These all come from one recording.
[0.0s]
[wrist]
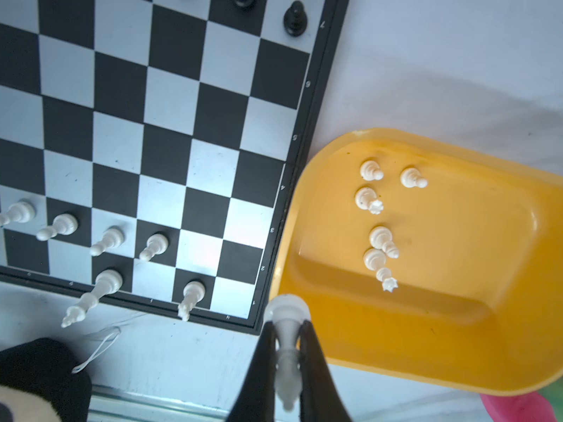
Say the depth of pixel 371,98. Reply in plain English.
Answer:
Roughly 18.4 cm from the viewpoint.
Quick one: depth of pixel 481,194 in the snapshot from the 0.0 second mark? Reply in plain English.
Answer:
20.5 cm.
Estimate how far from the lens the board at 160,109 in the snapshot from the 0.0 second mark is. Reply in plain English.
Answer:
About 16.9 cm.
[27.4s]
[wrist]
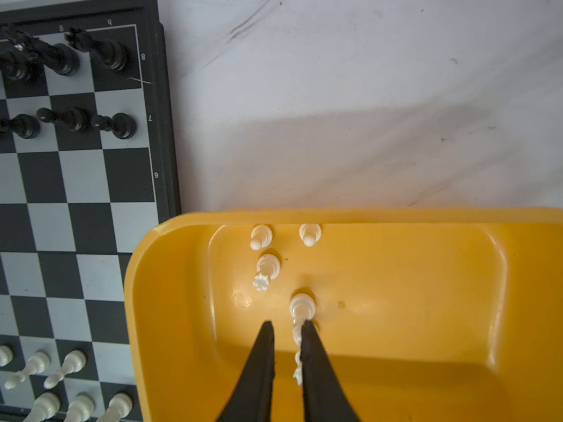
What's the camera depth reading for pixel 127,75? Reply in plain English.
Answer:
About 15.2 cm from the camera.
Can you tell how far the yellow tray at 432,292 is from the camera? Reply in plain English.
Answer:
It's 16.9 cm away.
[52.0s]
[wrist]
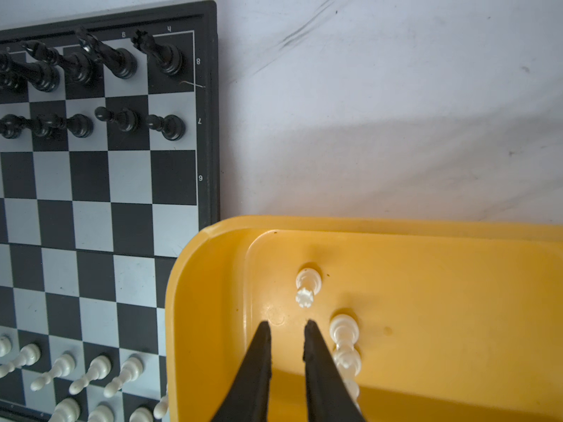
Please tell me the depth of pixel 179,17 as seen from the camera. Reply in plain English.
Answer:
Maybe 14.8 cm.
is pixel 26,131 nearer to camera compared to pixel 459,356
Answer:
No.
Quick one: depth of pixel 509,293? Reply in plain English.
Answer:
It's 14.4 cm away.
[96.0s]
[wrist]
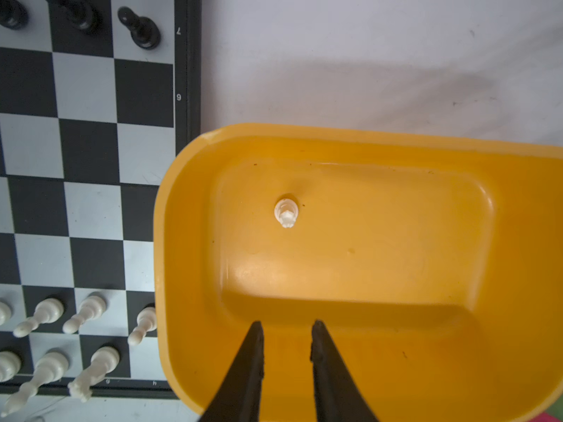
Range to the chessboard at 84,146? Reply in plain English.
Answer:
15.1 cm, roughly.
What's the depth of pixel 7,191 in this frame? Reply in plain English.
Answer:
It's about 15.7 cm away.
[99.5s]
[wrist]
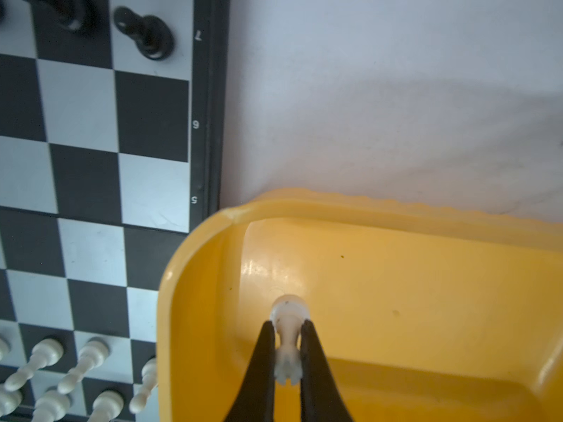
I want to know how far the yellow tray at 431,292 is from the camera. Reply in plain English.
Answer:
Approximately 15.1 cm.
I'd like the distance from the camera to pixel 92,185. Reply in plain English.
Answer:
12.4 cm, roughly.
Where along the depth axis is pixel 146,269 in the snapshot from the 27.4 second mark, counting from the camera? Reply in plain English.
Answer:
It's about 13.3 cm away.
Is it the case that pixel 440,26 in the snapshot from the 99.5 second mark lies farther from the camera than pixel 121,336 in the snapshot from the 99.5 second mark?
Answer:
No.
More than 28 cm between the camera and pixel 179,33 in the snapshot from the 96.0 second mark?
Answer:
No.
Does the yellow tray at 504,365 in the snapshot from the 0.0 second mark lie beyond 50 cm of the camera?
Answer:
No.
